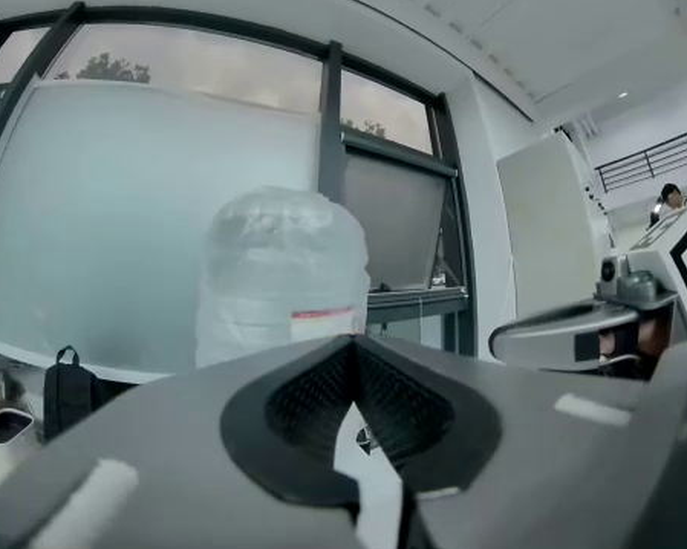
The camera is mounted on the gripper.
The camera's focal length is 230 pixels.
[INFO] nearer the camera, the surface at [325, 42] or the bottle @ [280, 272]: the bottle @ [280, 272]
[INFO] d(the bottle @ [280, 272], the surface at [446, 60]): 1775 mm
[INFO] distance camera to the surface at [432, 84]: 1289 mm
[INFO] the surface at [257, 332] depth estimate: 271 mm
